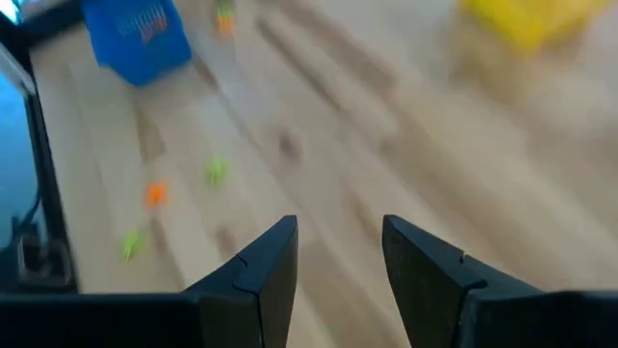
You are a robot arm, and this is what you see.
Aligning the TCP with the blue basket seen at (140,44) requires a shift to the left.
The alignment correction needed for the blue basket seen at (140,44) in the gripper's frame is 22.6 centimeters to the left and 7.0 centimeters up.
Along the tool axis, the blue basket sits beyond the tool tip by 31.7 centimeters.
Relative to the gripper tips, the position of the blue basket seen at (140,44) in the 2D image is higher.
